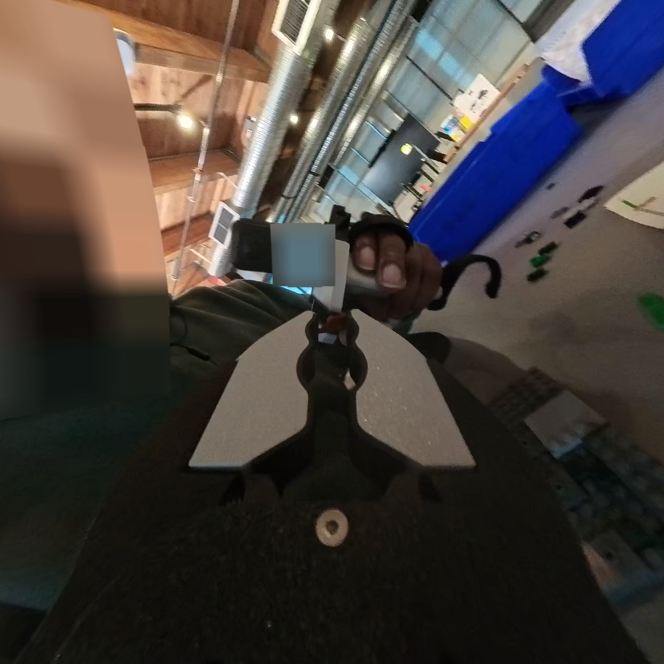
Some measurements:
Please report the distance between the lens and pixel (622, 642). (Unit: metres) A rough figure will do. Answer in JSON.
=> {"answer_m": 0.04}
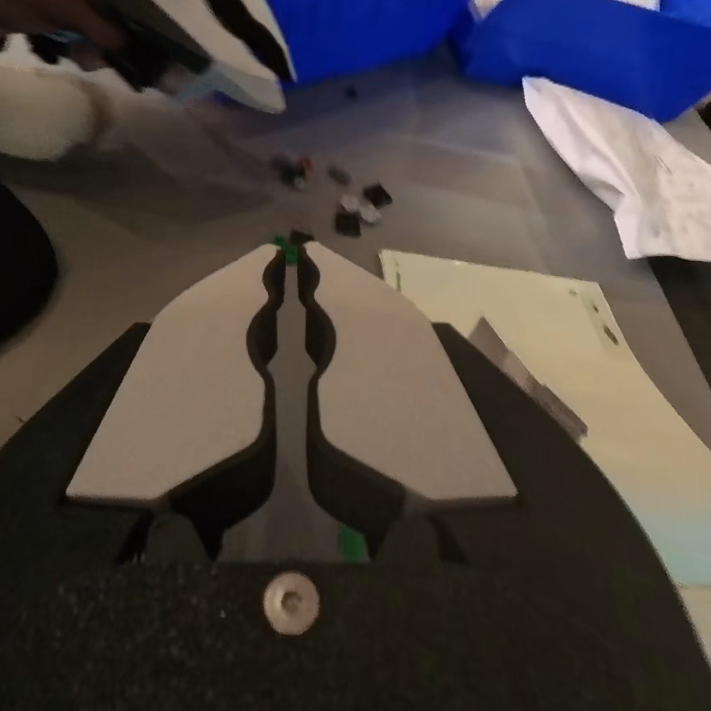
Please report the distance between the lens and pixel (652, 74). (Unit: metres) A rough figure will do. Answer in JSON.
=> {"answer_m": 0.47}
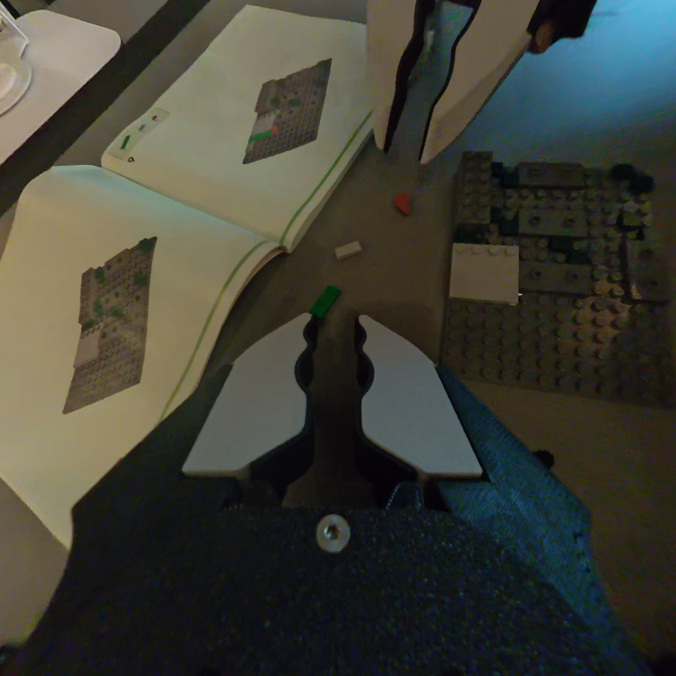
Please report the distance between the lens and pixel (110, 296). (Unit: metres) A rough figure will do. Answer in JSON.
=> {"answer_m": 0.17}
